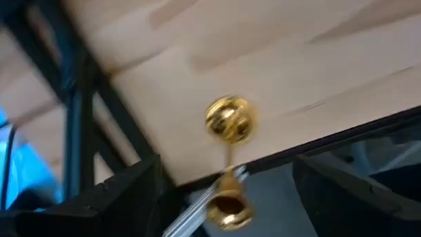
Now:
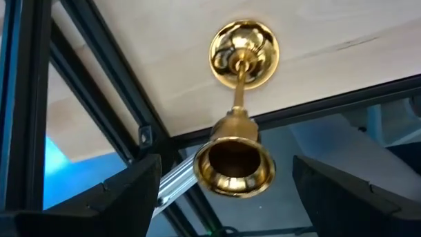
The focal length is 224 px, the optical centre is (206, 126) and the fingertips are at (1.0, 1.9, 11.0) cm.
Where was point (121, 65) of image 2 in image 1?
[138, 134]
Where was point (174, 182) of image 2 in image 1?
[184, 224]
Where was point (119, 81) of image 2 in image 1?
[136, 148]
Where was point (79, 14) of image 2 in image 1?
[107, 102]
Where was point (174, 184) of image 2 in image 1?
[184, 226]
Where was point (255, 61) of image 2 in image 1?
[241, 124]
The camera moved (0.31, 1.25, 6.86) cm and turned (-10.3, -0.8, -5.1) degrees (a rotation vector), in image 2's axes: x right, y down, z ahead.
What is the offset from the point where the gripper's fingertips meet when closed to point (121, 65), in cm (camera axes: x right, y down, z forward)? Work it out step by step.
Same point in image 1: (138, 134)
Lens distortion: small
Corrected for the turn = (138, 134) rotated by (10.3, 0.8, 5.1) degrees = (142, 88)
Shift in y = 88 - 65 = 23 px
Pixels from centre = 88 - 126 = -38 px
Depth = (focal length * move down - pixels from centre * move ahead) / shift = (224 * 1.25 - (-38) * 6.86) / 23 = (280 - (-260.68)) / 23 = 540.68 / 23 = 23.5 cm
Right of the camera = (x - centre x) * depth / focal length = (121 - 206) * 23.5 / 224 = -8.9 cm
Down from the camera = (y - centre y) * depth / focal length = (65 - 126) * 23.5 / 224 = -6.4 cm
From the fingertips = (right, down, depth) - fingertips = (-8.9, -6.4, 23.5) - (1.0, 1.9, 11.0) = (-9.9, -8.3, 12.5) cm
Would closing now pinch that exact spot? no
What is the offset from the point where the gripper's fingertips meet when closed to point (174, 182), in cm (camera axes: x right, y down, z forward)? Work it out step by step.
Same point in image 1: (184, 224)
Lens distortion: small
Corrected for the turn = (184, 224) rotated by (10.3, 0.8, 5.1) degrees = (182, 177)
Shift in x = 182 - 174 = 8 px, too small to triangulate
Depth by eye: about 22.9 cm
Right of the camera = (x - centre x) * depth / focal length = (174 - 206) * 22.9 / 224 = -3.3 cm
Down from the camera = (y - centre y) * depth / focal length = (182 - 126) * 22.9 / 224 = 5.7 cm
From the fingertips = (right, down, depth) - fingertips = (-3.3, 5.7, 22.9) - (1.0, 1.9, 11.0) = (-4.3, 3.8, 11.9) cm
Would closing now pinch that exact spot? no
